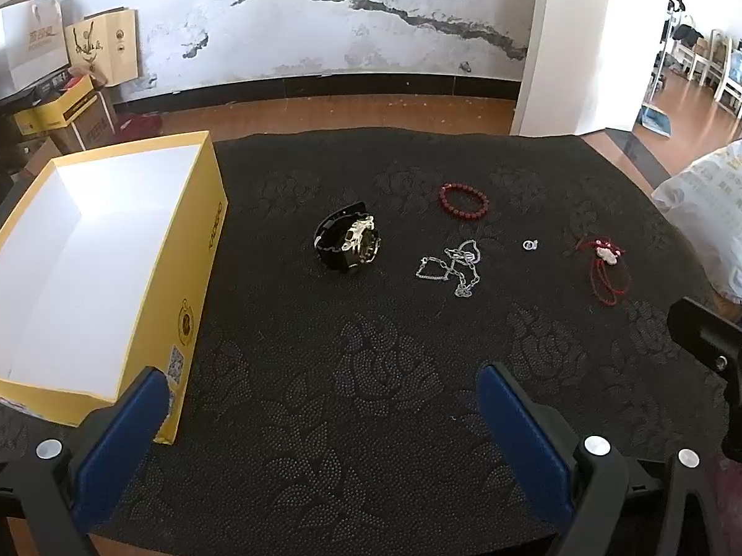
### Which horizontal direction in the camera image points from the white charm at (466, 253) toward the watch: right or left?
left

### In a pixel editor, which arrow, left or right, would you hold to drag a marker placed on the white charm over to the watch?
left

### If this image were displayed normally, would the yellow box at (54, 114) show up on the right or left half?
left

